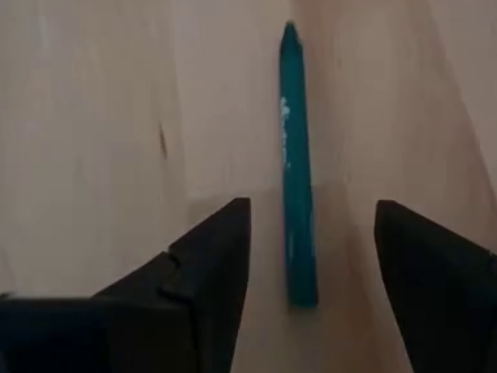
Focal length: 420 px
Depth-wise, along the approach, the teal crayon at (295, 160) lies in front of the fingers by 2.4 cm.
